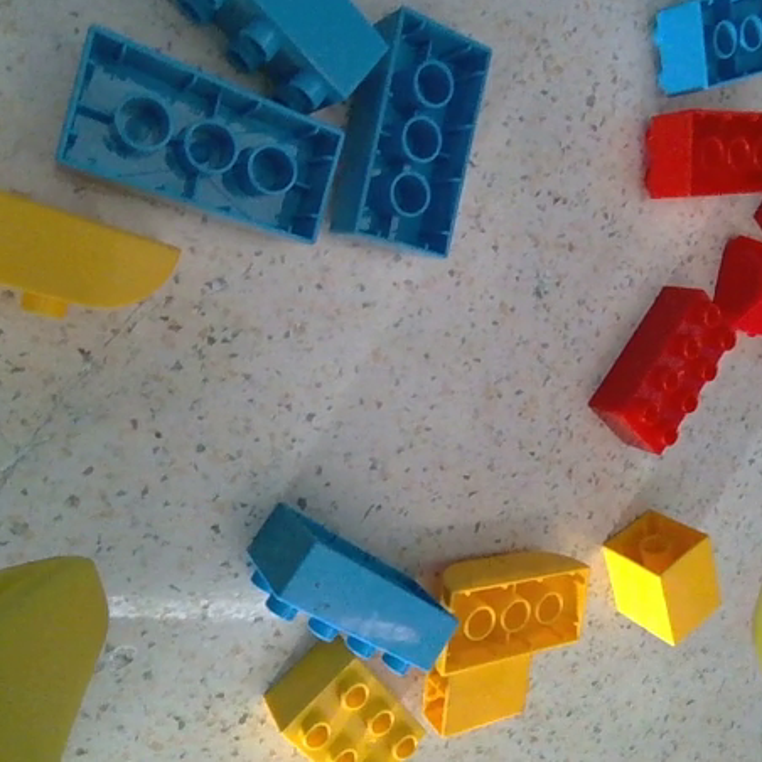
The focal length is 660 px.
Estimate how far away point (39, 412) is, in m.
0.172
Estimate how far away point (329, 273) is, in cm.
20.5
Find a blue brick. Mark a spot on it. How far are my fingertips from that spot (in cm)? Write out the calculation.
Where the fingertips would meet: at (426, 597), depth ≈ 9.3 cm
Blue brick: at (349, 590), depth ≈ 19.0 cm
Ahead = object depth − fingertip depth = 19.0 − 9.3 = 9.7 cm
Right of the fingertips ≈ -2.1 cm
Down from the fingertips ≈ 3.4 cm
Distance = √(ahead² + right² + down²) = √(9.7² + (-2.1)² + 3.4²) = 10.5 cm
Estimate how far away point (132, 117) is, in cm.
15.7
